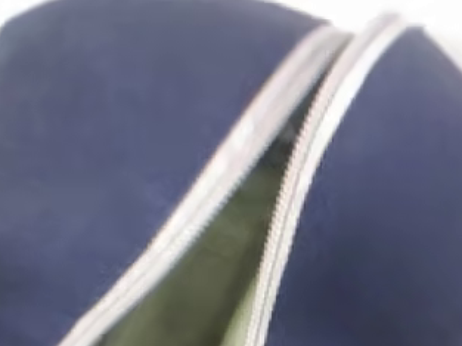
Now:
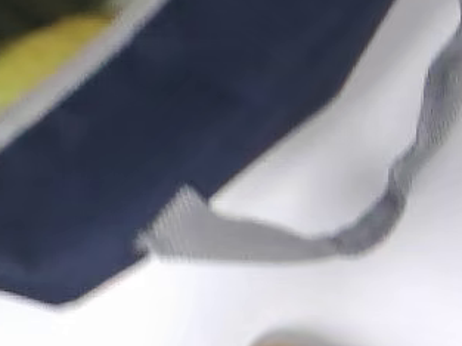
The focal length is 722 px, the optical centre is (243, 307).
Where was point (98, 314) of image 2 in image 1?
out of view
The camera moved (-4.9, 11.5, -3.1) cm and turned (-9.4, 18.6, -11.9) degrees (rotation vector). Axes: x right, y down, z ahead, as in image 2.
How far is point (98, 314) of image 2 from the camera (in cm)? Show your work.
Same point in image 1: out of view, so can't triangulate
Depth ≈ 36.5 cm
